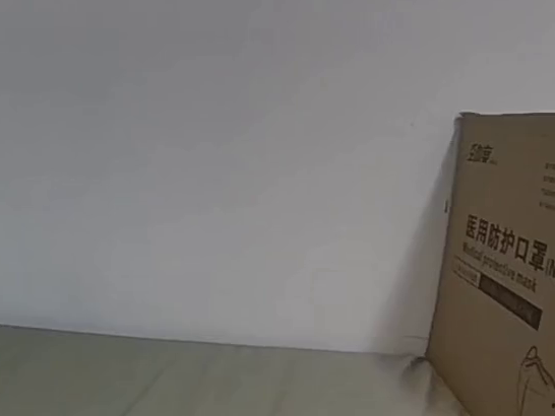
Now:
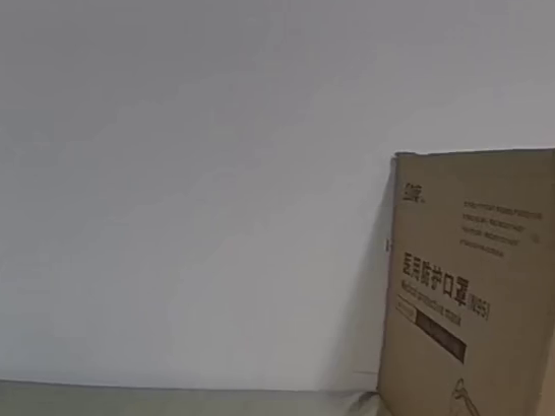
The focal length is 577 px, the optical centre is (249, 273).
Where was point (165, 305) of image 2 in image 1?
[215, 256]
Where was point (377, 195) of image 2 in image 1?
[438, 155]
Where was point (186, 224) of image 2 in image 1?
[243, 172]
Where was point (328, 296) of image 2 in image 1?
[385, 256]
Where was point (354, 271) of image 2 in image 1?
[412, 231]
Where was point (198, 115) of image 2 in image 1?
[262, 58]
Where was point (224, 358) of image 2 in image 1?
[273, 314]
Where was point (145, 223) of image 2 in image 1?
[200, 169]
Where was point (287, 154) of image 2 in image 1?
[352, 105]
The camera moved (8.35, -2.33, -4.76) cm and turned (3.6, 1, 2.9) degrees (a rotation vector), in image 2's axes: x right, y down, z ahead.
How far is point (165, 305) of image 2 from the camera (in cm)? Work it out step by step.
Same point in image 1: (215, 256)
Lens distortion: small
Without the rotation = (215, 256) rotated by (-3.6, -1, -2.9) degrees = (205, 294)
Disparity in x = 205 - 165 = 40 px
Pixels from centre = 205 - 249 = -44 px
Depth = (focal length * move right - pixels from centre * move ahead) / disparity = (577 * 8.35 - (-44) * (-4.76)) / 40 = (4817.95 - 209.44) / 40 = 4608.51 / 40 = 115.2 cm
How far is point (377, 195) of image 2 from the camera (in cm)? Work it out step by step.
Same point in image 1: (438, 155)
Lens distortion: too large to triangulate
Depth by eye ~ 112.3 cm
